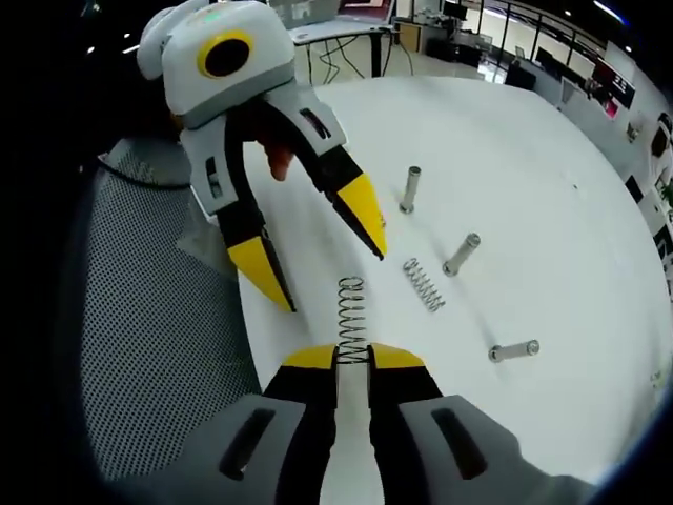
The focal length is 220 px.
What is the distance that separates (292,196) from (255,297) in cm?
12.9

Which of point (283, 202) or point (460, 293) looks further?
point (283, 202)

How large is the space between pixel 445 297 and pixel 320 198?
174 mm

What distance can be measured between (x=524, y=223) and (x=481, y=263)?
0.347 feet

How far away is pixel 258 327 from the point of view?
0.189m

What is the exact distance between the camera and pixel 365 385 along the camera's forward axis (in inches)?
6.20

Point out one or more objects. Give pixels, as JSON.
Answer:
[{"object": "spring", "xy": [353, 311]}]

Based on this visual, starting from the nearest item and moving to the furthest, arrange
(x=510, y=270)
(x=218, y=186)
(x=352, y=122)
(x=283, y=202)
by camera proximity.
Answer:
1. (x=218, y=186)
2. (x=510, y=270)
3. (x=283, y=202)
4. (x=352, y=122)

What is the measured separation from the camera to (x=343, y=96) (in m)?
0.404

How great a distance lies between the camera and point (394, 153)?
29.0 cm

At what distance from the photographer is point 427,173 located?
0.875 feet

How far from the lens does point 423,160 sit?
0.280m

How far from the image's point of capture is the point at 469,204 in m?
0.237

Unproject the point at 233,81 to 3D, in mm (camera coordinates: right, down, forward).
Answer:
(-57, -87, 80)

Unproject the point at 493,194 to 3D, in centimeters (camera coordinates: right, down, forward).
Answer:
(20.0, -7.5, 24.4)

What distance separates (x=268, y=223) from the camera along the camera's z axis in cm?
24.6

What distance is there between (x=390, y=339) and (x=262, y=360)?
11.5 centimetres

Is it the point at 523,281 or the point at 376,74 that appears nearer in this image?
the point at 523,281
